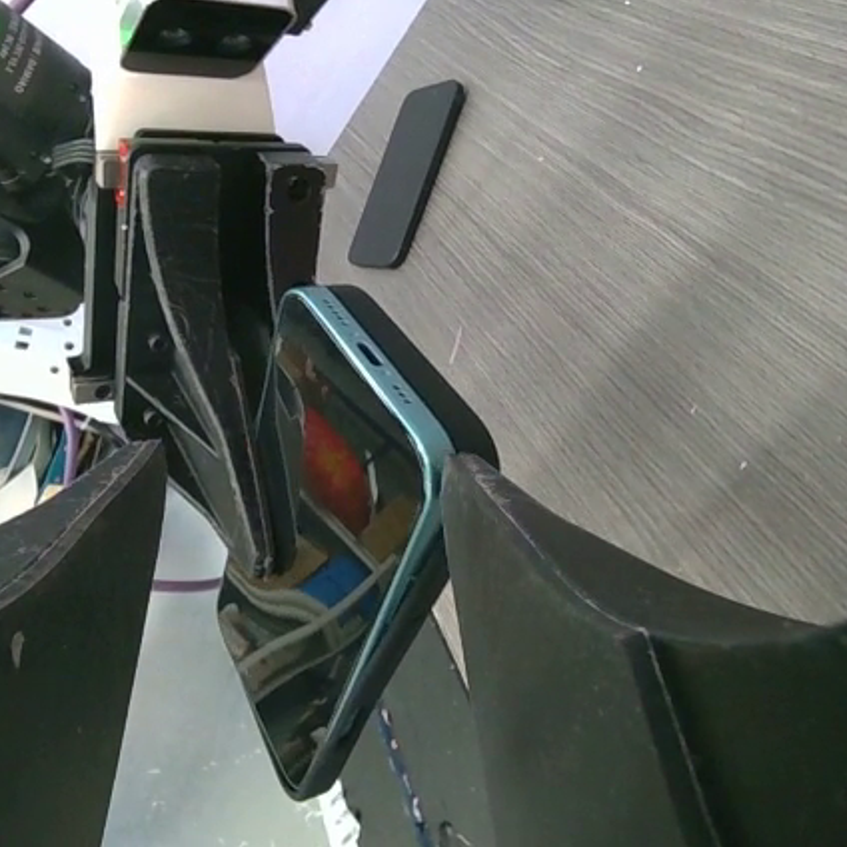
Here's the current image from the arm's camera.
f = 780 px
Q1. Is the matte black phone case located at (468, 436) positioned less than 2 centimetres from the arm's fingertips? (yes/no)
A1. no

